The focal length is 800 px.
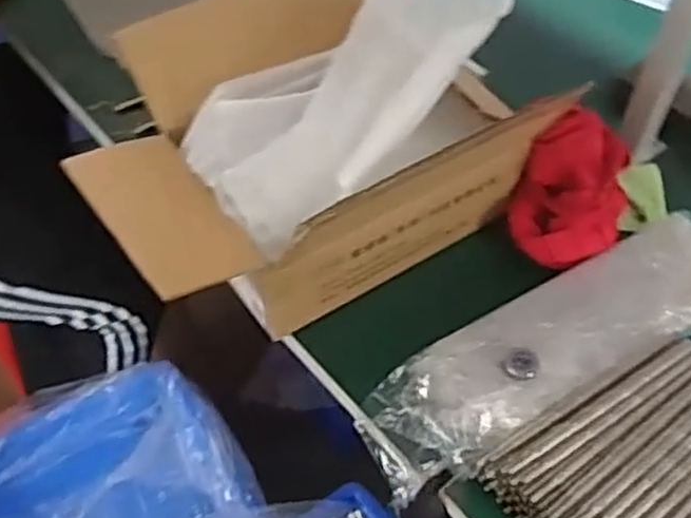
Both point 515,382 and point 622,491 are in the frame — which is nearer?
point 622,491

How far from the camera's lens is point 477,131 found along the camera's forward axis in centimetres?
66.9

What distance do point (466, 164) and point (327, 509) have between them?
0.46m

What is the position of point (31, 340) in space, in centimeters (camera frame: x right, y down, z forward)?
(-44.7, 11.6, 113.0)

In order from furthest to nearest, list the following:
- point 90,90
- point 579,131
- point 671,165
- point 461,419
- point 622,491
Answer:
point 90,90 → point 671,165 → point 579,131 → point 461,419 → point 622,491

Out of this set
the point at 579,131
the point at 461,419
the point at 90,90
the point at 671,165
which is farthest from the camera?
the point at 90,90

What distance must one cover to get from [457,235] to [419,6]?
213 mm

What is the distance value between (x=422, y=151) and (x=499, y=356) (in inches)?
7.47

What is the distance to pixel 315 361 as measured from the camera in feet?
2.39

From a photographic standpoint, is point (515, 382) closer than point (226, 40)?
Yes

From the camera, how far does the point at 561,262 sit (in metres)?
0.76

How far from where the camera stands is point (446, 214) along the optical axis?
0.74 metres

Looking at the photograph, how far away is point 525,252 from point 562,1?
1.443 feet

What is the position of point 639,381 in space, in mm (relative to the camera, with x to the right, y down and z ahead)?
(239, 99, 654)

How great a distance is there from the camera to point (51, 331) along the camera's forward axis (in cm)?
110.5

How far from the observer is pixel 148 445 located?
1.11 m

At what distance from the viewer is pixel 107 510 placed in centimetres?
105.7

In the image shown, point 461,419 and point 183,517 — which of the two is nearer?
point 461,419

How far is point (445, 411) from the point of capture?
0.66 metres

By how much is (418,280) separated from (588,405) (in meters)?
0.20

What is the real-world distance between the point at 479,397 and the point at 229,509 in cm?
44.9

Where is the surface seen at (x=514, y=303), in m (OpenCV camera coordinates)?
(0.156, 0.041, 0.745)

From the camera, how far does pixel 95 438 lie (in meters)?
1.07
